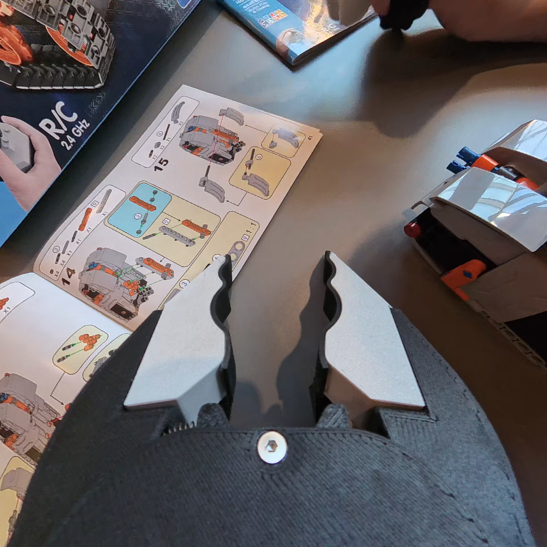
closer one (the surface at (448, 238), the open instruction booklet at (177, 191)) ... The surface at (448, 238).
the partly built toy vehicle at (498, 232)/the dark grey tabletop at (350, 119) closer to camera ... The partly built toy vehicle.
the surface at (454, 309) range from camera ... 5 inches.
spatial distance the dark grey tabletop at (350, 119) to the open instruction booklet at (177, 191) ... 5 inches.
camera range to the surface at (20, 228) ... 7 inches.
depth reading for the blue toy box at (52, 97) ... 6 inches.
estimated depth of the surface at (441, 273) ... 5 inches.
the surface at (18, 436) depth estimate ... 5 inches.
